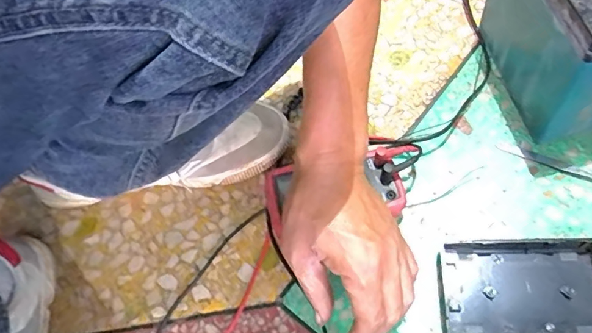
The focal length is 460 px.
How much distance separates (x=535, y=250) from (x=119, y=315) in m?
0.399

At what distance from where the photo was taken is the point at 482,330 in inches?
15.95

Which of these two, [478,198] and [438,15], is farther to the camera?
[438,15]

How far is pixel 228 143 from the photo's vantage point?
1.585 feet

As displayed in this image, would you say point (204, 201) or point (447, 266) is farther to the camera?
point (204, 201)

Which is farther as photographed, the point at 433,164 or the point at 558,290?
the point at 433,164

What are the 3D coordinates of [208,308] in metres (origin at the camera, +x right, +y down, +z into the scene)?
(-0.079, 0.133, 0.460)

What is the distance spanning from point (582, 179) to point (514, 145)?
0.249 ft

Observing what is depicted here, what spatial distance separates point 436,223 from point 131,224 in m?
0.315

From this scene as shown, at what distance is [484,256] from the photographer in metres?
0.428

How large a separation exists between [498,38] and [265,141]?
11.49 inches

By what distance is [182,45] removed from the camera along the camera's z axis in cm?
17.9

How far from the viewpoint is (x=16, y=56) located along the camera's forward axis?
0.731 feet

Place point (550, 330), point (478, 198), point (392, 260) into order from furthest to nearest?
1. point (478, 198)
2. point (550, 330)
3. point (392, 260)

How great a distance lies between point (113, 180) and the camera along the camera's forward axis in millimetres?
416

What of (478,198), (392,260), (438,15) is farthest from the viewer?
(438,15)

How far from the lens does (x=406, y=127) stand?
511mm

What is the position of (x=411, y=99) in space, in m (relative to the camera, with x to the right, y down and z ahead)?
(0.137, -0.079, 0.525)

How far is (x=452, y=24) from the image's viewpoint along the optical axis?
564 millimetres

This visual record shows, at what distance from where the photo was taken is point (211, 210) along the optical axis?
0.505 m

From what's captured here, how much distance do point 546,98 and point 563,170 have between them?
0.270 ft

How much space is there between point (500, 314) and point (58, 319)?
16.19 inches

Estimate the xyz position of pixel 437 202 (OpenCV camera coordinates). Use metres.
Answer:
(0.148, 0.037, 0.467)
